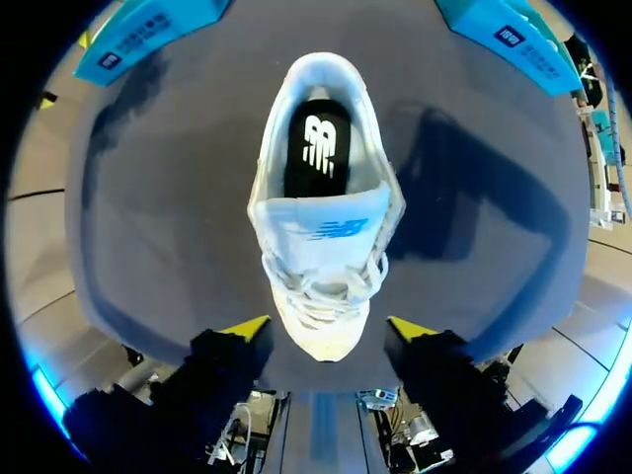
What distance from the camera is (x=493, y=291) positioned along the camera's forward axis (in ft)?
0.85

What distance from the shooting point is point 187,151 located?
0.677ft

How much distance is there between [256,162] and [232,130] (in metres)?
0.06

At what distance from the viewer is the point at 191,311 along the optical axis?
249 mm

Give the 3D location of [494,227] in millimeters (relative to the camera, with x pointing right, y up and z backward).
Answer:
(245, 23, -238)

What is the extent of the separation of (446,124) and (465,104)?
6.3 cm

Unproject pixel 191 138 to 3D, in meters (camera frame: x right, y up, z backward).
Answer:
(-0.182, 0.137, -0.203)

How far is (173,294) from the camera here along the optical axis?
0.24m

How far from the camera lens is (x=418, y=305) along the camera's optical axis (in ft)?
0.84

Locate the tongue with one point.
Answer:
[318, 222]

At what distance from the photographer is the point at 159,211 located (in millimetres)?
219

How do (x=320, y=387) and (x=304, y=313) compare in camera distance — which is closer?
(x=304, y=313)

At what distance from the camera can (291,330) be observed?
0.19m

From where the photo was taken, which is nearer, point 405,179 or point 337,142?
point 337,142

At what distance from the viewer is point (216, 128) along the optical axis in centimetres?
20.3

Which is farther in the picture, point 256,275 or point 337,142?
point 256,275

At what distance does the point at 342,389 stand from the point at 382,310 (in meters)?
0.16

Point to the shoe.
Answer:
(321, 286)

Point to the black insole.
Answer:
(316, 148)

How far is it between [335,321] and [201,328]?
224mm
